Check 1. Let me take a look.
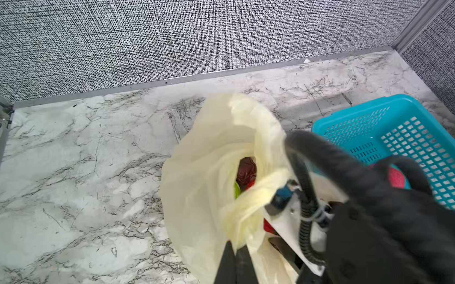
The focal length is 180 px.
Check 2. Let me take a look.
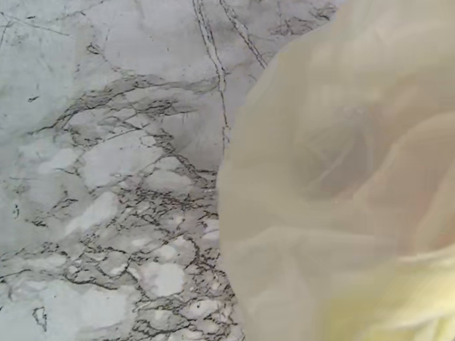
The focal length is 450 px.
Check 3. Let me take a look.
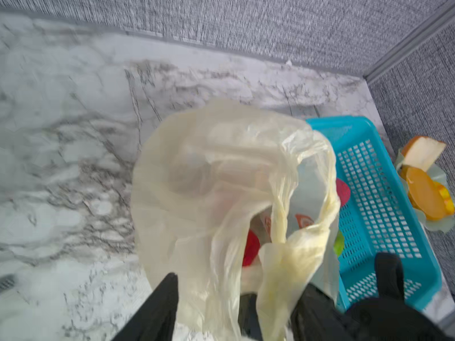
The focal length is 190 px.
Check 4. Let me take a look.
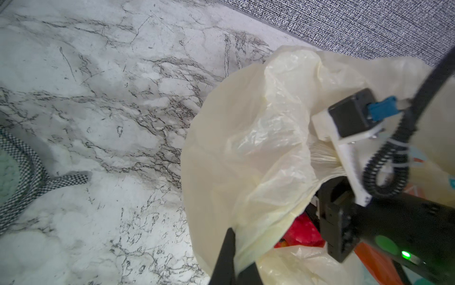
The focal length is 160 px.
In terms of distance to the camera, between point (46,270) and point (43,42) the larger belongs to point (43,42).
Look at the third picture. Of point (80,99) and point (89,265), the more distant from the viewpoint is point (80,99).
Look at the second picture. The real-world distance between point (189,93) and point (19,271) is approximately 16 cm.
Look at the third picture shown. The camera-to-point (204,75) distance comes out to 44 cm.
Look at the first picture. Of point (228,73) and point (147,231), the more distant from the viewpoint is point (228,73).
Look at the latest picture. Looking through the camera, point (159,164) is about 24 cm away.
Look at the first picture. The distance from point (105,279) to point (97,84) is 40 cm.
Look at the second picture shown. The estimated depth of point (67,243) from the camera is 35 cm.
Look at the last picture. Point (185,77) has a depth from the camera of 29 cm.
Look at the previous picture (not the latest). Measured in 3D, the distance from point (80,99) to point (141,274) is 29 cm.
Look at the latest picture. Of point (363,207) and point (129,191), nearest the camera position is point (363,207).
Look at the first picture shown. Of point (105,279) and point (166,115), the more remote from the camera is point (166,115).
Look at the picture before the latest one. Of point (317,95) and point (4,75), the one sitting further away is point (317,95).
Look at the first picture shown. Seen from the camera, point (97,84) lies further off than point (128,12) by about 9 cm.
